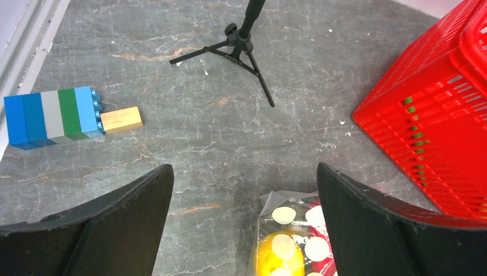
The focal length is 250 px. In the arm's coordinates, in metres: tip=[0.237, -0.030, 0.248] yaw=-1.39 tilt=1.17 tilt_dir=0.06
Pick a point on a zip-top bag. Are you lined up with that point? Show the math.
Zip-top bag: at (290, 221)
Where the gripper would land, going straight down: (204, 192)
Gap right in the image ≈ 0.098 m
Gap up in the image ≈ -0.039 m
Image right, in the arm's axes = (cos(yaw), sin(yaw)) = (cos(-1.39), sin(-1.39)) = (0.180, -0.984)
Image up, in the arm's axes = (-sin(yaw), cos(yaw)) = (0.984, 0.180)
Move = gap right × image right + gap up × image up = 0.098 × (0.180, -0.984) + (-0.039) × (0.984, 0.180) = (-0.021, -0.103) m
Goal = tip + move = (0.237, -0.030) + (-0.021, -0.103) = (0.216, -0.133) m
Length of the move = √((-0.021)² + (-0.103)²) = 0.105 m
Lined up (within 0.02 m)? 0.105 ≥ 0.02, so no
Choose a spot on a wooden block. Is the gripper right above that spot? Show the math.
Wooden block: at (122, 119)
Where the gripper would land, going straight down: (204, 192)
Gap right in the image ≈ -0.119 m
Gap up in the image ≈ 0.097 m
Image right, in the arm's axes = (cos(yaw), sin(yaw)) = (cos(-1.39), sin(-1.39)) = (0.180, -0.984)
Image up, in the arm's axes = (-sin(yaw), cos(yaw)) = (0.984, 0.180)
Move = gap right × image right + gap up × image up = -0.119 × (0.180, -0.984) + 0.097 × (0.984, 0.180) = (0.074, 0.135) m
Goal = tip + move = (0.237, -0.030) + (0.074, 0.135) = (0.311, 0.105) m
Length of the move = √(0.074² + 0.135²) = 0.154 m
Lined up (within 0.02 m)? 0.154 ≥ 0.02, so no
